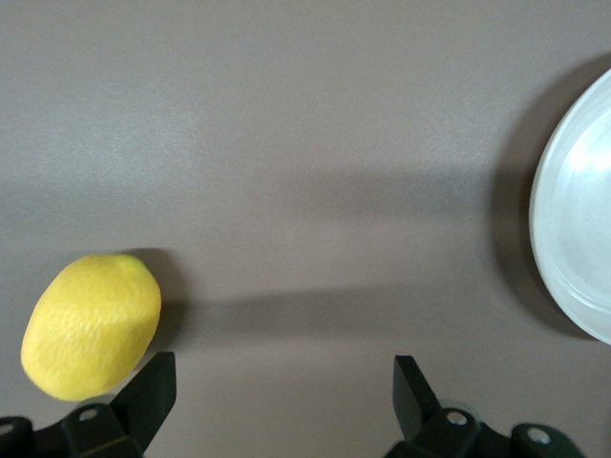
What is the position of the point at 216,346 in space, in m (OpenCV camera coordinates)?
(-0.062, 0.077, 0.249)

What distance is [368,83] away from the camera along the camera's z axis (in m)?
0.23

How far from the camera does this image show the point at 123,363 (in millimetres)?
208

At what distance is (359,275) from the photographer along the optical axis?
247mm

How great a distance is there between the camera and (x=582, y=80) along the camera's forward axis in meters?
0.23

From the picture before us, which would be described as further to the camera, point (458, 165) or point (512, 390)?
point (512, 390)

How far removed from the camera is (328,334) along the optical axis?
0.829 ft

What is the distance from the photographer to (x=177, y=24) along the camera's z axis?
0.703 ft

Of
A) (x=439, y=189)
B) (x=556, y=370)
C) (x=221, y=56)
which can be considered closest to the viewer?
(x=221, y=56)

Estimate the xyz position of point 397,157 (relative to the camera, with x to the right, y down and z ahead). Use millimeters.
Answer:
(57, -48, 235)

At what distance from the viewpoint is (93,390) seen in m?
0.21

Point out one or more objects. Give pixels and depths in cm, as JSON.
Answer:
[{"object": "beige plate", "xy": [582, 239], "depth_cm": 24.3}, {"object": "lemon", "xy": [91, 325], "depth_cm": 18.9}]

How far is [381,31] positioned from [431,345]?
20.9cm

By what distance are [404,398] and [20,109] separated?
0.26m

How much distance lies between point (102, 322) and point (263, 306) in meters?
0.10

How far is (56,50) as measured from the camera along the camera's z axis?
21.3 cm

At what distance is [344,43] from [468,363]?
0.23m

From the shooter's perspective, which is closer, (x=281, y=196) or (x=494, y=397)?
(x=281, y=196)
